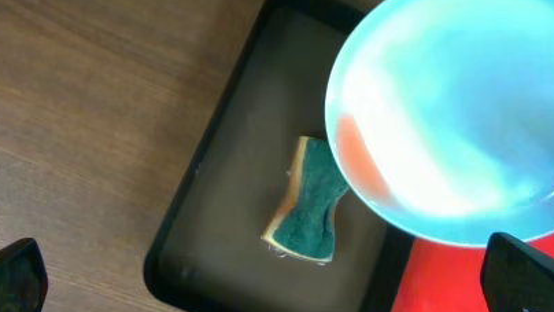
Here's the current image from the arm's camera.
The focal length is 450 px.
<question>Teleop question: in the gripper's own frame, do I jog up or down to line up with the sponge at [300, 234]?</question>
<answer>Down.</answer>
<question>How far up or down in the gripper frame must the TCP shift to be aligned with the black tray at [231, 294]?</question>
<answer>Down: 22.1 centimetres.</answer>
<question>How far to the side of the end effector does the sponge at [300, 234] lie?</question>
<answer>Right: 2.7 centimetres.</answer>
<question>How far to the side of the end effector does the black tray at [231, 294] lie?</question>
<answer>Left: 2.8 centimetres.</answer>
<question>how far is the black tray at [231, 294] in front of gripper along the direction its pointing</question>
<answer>18.0 centimetres.</answer>
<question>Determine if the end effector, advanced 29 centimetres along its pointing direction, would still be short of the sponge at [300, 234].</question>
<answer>No.</answer>
